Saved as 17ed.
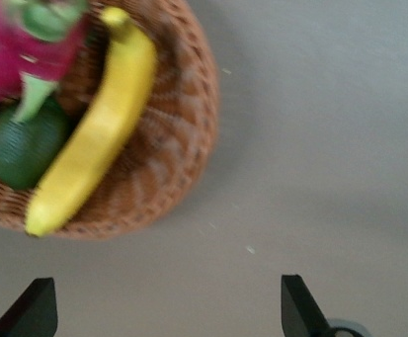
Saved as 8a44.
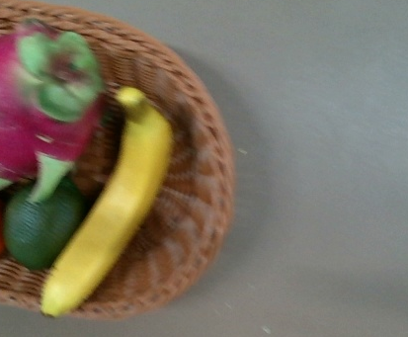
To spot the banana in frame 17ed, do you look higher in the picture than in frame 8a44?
yes
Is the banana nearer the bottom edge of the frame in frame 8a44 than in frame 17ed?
yes
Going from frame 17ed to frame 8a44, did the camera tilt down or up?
up
